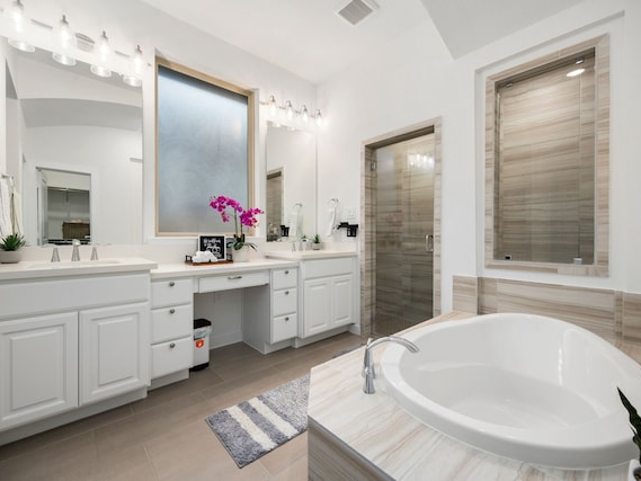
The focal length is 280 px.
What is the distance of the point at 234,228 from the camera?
283cm

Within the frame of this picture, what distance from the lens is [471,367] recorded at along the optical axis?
5.57 feet

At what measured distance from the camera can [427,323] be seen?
1.89 meters

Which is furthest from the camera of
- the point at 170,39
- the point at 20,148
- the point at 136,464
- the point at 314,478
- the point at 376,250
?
the point at 376,250

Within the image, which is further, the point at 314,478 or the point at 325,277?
the point at 325,277

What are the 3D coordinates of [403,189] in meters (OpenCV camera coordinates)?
(0.84, -0.51, 2.95)

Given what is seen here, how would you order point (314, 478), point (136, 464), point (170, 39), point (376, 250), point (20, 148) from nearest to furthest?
point (314, 478) < point (136, 464) < point (20, 148) < point (170, 39) < point (376, 250)

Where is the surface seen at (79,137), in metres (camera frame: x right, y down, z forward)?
(-1.76, -0.75, 1.98)

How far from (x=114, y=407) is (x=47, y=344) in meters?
0.60

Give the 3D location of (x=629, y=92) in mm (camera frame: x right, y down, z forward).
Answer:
(1685, -809, 1660)

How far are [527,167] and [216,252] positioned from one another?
8.39ft

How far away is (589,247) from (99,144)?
136 inches

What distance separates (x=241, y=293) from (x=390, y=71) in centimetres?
262

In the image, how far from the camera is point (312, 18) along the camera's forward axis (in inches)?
95.9

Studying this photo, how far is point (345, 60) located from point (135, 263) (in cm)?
283

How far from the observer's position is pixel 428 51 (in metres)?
2.51

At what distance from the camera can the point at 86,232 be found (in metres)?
2.01

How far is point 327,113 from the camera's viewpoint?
341 centimetres

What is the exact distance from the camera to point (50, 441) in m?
1.41

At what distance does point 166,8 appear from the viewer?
7.41ft

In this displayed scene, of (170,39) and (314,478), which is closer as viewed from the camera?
(314,478)

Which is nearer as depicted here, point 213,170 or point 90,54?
point 90,54

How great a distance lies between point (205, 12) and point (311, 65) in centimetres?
117
